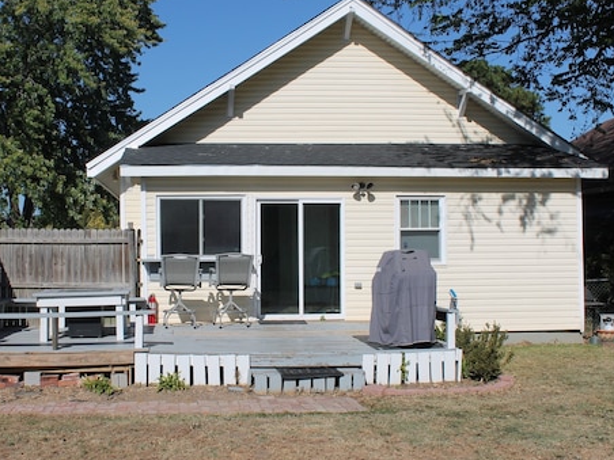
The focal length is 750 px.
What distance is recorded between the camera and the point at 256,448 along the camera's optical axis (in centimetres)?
611

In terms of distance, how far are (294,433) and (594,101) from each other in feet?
42.8

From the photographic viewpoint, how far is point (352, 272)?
12.4 m

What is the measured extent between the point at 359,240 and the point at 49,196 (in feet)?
56.6

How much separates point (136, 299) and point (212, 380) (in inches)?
104

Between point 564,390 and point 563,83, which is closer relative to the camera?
point 564,390

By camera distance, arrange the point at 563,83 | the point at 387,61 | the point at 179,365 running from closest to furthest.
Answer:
the point at 179,365 < the point at 387,61 < the point at 563,83

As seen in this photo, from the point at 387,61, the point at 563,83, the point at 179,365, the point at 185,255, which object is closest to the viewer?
the point at 179,365

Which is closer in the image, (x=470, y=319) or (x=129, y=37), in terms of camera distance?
(x=470, y=319)

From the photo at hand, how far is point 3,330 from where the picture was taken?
11.1m

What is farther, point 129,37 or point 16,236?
point 129,37

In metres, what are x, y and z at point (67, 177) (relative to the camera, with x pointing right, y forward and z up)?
(-9.20, 28.19, 2.04)

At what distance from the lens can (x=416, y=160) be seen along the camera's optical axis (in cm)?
1248

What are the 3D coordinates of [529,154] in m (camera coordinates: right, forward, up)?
(3.88, 13.36, 1.33)

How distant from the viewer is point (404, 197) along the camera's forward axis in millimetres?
12652

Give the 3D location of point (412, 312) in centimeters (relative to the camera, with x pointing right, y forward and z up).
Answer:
(128, 920, -102)

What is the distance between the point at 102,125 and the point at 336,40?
18692 millimetres

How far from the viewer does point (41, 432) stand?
6514 mm

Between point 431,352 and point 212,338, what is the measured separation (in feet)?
10.1

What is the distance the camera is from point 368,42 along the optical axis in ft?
44.1

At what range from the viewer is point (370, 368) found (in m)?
8.80

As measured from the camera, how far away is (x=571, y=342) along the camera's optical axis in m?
13.0

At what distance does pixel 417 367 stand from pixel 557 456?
9.82 feet
